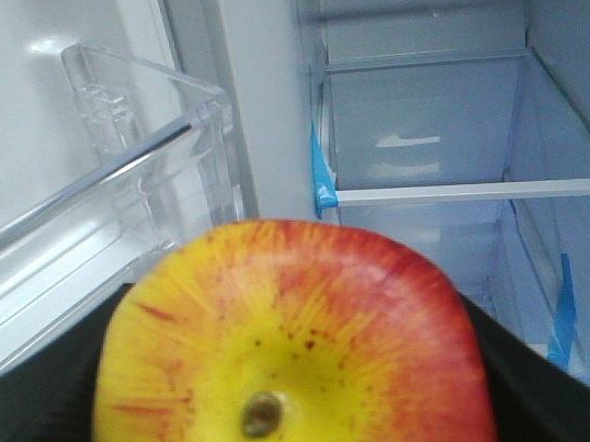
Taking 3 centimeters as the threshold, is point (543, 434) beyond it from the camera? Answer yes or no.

yes

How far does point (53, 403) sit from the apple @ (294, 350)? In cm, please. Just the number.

3.3

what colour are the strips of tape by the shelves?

the strips of tape are bright blue.

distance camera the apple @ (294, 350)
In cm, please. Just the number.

8.3

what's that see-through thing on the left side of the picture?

a clear plastic door bin

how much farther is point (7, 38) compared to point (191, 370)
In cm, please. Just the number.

15.4

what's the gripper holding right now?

a red and yellow apple

